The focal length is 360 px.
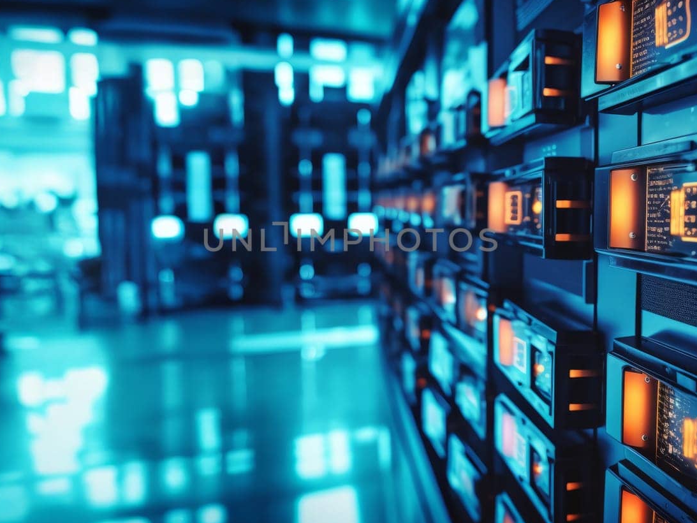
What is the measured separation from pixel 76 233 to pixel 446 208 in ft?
23.2

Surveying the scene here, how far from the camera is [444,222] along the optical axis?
7.35 ft

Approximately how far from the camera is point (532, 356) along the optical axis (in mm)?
1303

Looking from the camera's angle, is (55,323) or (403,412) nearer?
(403,412)

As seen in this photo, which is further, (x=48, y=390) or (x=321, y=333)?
(x=321, y=333)

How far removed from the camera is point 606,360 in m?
1.12

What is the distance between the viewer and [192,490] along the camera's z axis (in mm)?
2605

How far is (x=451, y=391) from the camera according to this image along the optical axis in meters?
2.31

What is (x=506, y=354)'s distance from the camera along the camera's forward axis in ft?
5.03

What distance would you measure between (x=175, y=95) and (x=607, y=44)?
712 cm

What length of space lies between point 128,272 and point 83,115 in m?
2.98

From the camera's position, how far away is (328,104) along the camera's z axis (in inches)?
262

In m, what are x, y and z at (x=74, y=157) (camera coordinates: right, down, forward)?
(-5.04, -1.95, 6.49)

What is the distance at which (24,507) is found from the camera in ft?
8.32

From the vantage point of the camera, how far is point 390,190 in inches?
161

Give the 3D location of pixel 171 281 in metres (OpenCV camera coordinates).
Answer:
(-3.29, 0.33, 6.72)

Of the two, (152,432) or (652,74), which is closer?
(652,74)

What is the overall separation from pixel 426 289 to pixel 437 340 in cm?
39

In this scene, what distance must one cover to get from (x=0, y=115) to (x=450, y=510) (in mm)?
8943

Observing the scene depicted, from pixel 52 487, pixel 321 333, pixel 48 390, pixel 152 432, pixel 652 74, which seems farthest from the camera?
pixel 321 333

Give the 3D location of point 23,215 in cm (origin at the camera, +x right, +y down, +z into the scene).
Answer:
(-586, -87, 644)

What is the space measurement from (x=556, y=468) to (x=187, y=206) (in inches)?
269

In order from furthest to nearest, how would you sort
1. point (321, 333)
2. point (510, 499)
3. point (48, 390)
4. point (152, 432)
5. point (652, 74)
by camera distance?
1. point (321, 333)
2. point (48, 390)
3. point (152, 432)
4. point (510, 499)
5. point (652, 74)
